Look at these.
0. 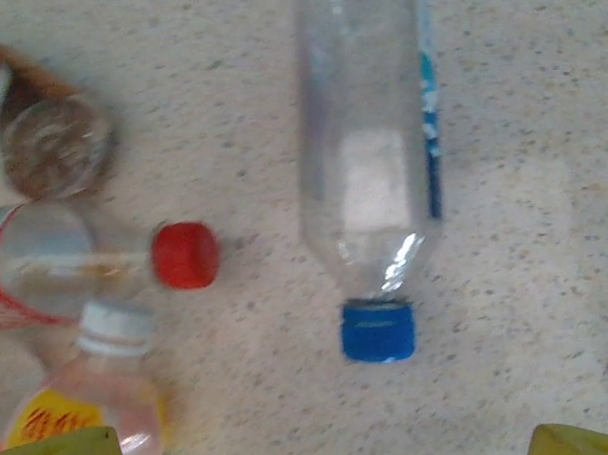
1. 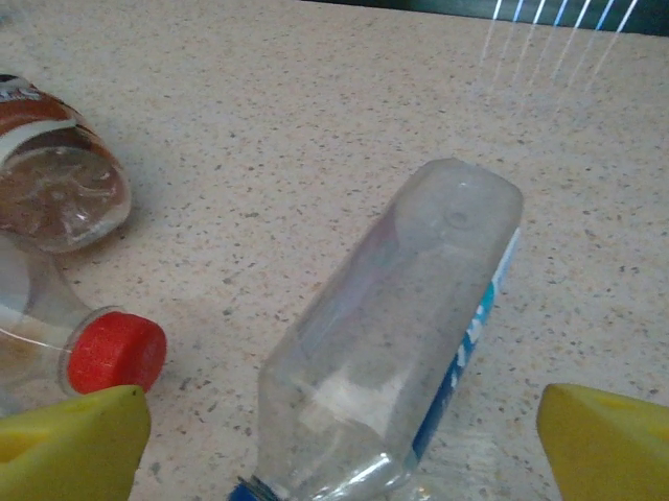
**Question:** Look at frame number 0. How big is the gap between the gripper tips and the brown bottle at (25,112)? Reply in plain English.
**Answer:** Around 19.5 cm, I'd say.

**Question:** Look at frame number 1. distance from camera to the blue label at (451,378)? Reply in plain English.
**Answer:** 12.3 cm.

